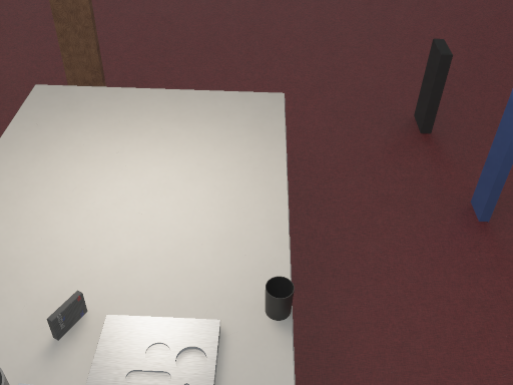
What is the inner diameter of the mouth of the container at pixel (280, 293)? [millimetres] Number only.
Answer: 45
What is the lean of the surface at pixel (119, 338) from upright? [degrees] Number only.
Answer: 90
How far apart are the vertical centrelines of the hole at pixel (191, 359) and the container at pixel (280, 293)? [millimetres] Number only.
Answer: 174
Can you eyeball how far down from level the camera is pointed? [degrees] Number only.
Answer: 40
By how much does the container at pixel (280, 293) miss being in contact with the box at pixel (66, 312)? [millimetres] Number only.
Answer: 293
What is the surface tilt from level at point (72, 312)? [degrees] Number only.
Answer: 90
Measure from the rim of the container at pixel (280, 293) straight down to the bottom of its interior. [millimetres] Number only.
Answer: 53
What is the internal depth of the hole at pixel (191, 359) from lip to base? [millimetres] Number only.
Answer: 6
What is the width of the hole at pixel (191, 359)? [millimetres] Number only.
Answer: 47
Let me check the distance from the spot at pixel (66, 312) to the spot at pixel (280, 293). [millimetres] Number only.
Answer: 345
